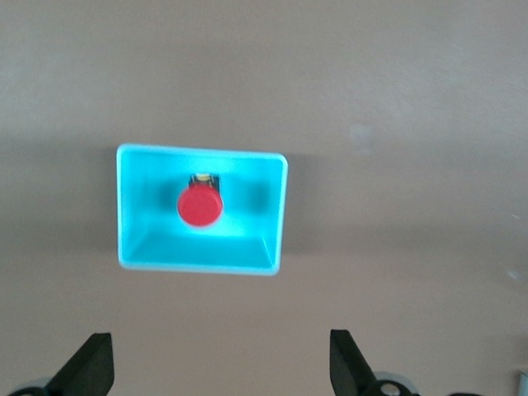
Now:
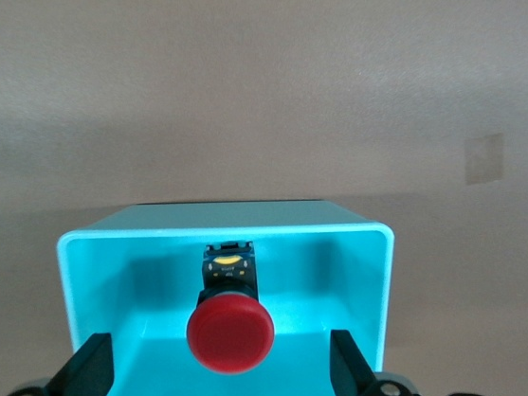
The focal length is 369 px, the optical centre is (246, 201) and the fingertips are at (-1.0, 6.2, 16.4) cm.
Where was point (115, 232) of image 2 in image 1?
[146, 147]
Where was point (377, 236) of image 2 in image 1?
[279, 164]
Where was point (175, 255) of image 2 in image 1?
[173, 182]
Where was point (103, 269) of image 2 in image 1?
[134, 176]
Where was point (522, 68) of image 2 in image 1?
[383, 87]
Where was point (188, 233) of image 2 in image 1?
[182, 152]
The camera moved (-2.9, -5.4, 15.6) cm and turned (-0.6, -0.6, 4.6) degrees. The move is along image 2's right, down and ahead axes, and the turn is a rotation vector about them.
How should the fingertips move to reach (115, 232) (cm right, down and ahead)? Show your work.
Match in image 1: (146, 147)
Lens distortion: small
With the camera's turn undone = (146, 147) rotated by (0.6, 0.6, -4.6) degrees = (146, 151)
Parallax in y = 151 - 232 = -81 px
Pixels from centre = 151 - 201 = -50 px
Depth = (focal length * move down - pixels from centre * move ahead) / parallax = (369 * (-5.4) - (-50) * 15.6) / (-81) = (-1992.6 - (-780)) / (-81) = -1212.6 / (-81) = 15.0 cm
Right of the camera = (x - centre x) * depth / focal length = (115 - 246) * 15.0 / 369 = -5.3 cm
Down from the camera = (y - centre y) * depth / focal length = (232 - 201) * 15.0 / 369 = 1.3 cm
From the fingertips = (right, down, depth) - fingertips = (-5.3, 1.3, 15.0) - (-1.0, 6.2, 16.4) = (-4.3, -4.9, -1.4) cm
Between the fingers? no
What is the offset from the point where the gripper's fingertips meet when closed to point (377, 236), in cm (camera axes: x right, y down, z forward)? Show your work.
Match in image 1: (279, 164)
Lens distortion: small
With the camera's turn undone = (279, 164) rotated by (0.6, 0.6, -4.6) degrees = (280, 157)
Parallax in x = 280 - 377 = -97 px
Pixels from centre = 280 - 246 = 34 px
Depth = (focal length * move right - pixels from centre * move ahead) / parallax = (369 * (-2.9) - 34 * 15.6) / (-97) = (-1070.1 - 530.4) / (-97) = -1600.5 / (-97) = 16.5 cm
Right of the camera = (x - centre x) * depth / focal length = (377 - 246) * 16.5 / 369 = 5.9 cm
Down from the camera = (y - centre y) * depth / focal length = (236 - 201) * 16.5 / 369 = 1.6 cm
From the fingertips = (right, down, depth) - fingertips = (5.9, 1.6, 16.5) - (-1.0, 6.2, 16.4) = (6.9, -4.6, 0.1) cm
Between the fingers? no
